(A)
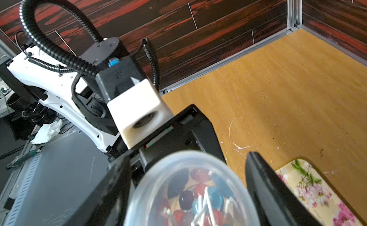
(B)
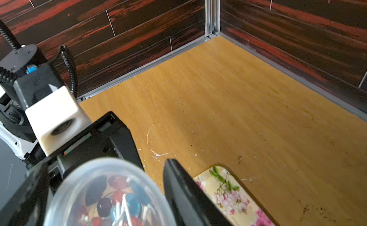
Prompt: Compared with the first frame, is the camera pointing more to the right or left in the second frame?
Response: right

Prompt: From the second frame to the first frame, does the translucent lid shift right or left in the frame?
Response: right

